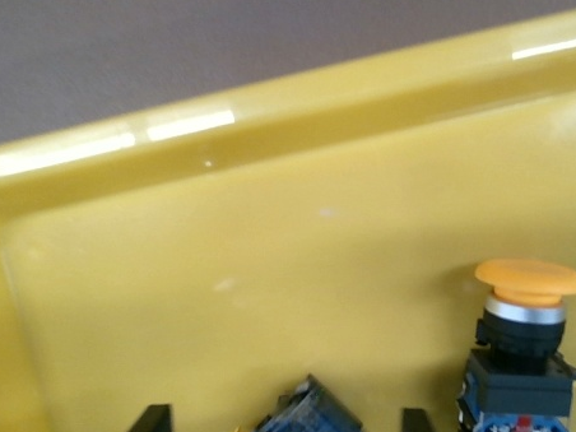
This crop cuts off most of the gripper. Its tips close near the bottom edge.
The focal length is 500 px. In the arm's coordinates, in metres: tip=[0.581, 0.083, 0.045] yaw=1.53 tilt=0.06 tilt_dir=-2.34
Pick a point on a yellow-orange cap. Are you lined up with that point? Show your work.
Yellow-orange cap: at (537, 284)
Where the gripper would land: (301, 383)
Error right in the image ≈ 0.087 m
Error up in the image ≈ 0.045 m
Image right, in the arm's axes = (cos(yaw), sin(yaw)) = (cos(1.53), sin(1.53)) = (0.041, 0.999)
Image up, in the arm's axes = (-sin(yaw), cos(yaw)) = (-0.999, 0.041)
Move = error right × image right + error up × image up = 0.087 × (0.041, 0.999) + 0.045 × (-0.999, 0.041) = (-0.041, 0.089) m
Target = tip + move = (0.581, 0.083) + (-0.041, 0.089) = (0.540, 0.172) m
Length of the move = √((-0.041)² + 0.089²) = 0.098 m
Lined up (within 0.02 m)? 0.098 ≥ 0.02, so no
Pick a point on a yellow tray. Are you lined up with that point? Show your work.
Yellow tray: at (201, 252)
Where the gripper would land: (301, 383)
Error right in the image ≈ -0.041 m
Error up in the image ≈ 0.055 m
Image right, in the arm's axes = (cos(yaw), sin(yaw)) = (cos(1.53), sin(1.53)) = (0.041, 0.999)
Image up, in the arm's axes = (-sin(yaw), cos(yaw)) = (-0.999, 0.041)
Move = error right × image right + error up × image up = -0.041 × (0.041, 0.999) + 0.055 × (-0.999, 0.041) = (-0.057, -0.039) m
Target = tip + move = (0.581, 0.083) + (-0.057, -0.039) = (0.524, 0.044) m
Length of the move = √((-0.057)² + (-0.039)²) = 0.069 m
Lined up (within 0.02 m)? 0.069 ≥ 0.02, so no
